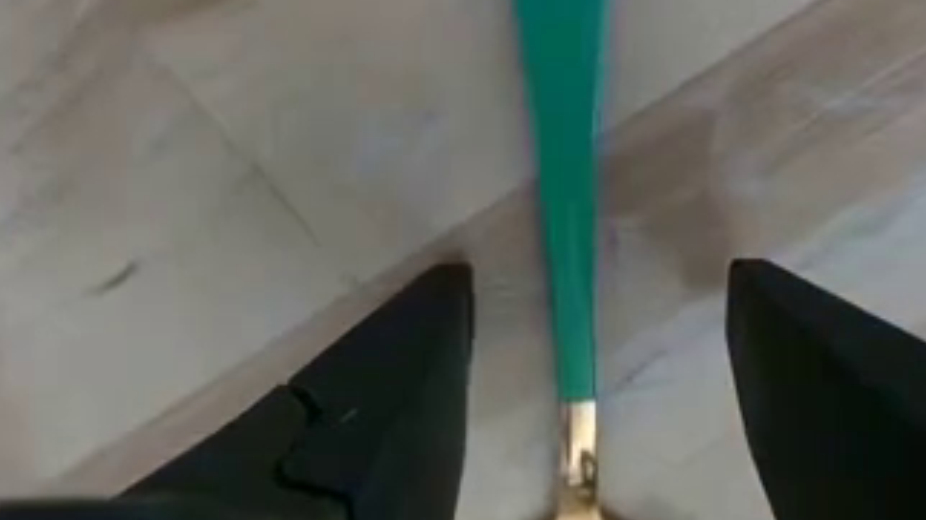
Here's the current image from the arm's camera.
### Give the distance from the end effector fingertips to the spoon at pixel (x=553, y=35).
The spoon at pixel (x=553, y=35) is 3.1 centimeters away.

